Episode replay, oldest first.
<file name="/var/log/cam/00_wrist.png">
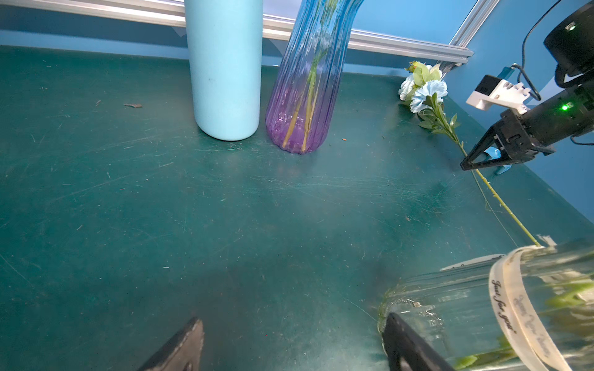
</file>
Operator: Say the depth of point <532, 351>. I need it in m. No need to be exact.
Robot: It's roughly 0.11 m from the lens.
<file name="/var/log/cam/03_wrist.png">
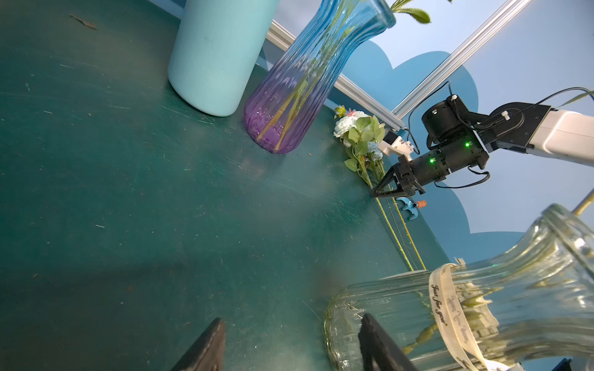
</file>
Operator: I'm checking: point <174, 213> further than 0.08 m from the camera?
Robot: yes
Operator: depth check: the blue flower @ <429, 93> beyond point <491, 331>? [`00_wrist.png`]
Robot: yes
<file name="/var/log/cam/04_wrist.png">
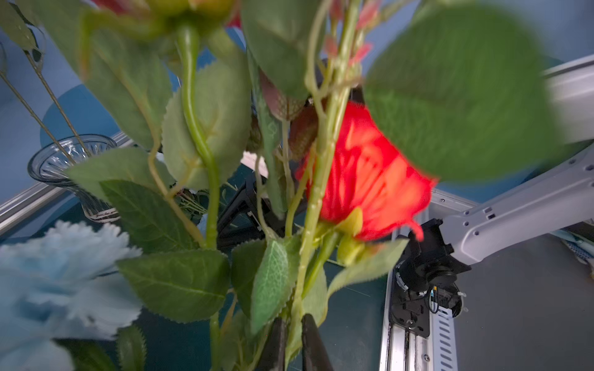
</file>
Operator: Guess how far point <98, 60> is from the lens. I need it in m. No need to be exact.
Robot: I'd estimate 0.07 m.
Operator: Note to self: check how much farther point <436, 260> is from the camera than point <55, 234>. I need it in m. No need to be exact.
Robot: Depth difference is 0.25 m.
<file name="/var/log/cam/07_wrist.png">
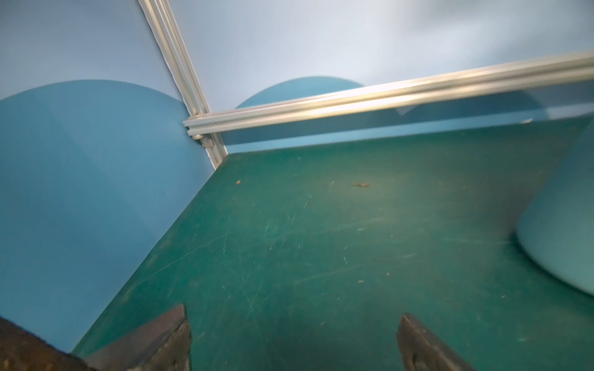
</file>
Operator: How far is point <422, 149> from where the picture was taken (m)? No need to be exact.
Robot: Roughly 0.35 m from the viewpoint.
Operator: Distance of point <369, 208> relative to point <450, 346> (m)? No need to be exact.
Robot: ~0.15 m
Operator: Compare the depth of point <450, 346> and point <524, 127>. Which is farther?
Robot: It would be point <524, 127>.
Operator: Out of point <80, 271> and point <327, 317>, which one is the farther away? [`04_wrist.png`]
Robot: Probably point <327, 317>.
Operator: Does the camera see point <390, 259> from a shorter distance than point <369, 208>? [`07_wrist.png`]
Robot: yes
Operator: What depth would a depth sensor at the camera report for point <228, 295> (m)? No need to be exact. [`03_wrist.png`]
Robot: I'd say 0.19 m.
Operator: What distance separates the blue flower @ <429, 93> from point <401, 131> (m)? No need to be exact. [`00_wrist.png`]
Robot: About 0.10 m apart.
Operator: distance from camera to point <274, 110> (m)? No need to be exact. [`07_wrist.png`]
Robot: Estimated at 0.39 m.
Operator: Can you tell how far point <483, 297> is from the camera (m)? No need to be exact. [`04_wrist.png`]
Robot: 0.43 m or so.
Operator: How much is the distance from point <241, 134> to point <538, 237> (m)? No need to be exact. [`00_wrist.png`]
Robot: Just about 0.54 m.
